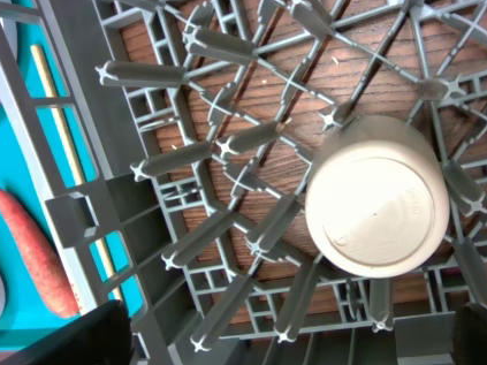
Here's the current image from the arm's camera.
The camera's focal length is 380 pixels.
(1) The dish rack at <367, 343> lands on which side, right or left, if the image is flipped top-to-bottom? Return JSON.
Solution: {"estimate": "right"}
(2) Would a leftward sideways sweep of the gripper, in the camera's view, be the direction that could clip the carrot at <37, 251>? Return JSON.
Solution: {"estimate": "yes"}
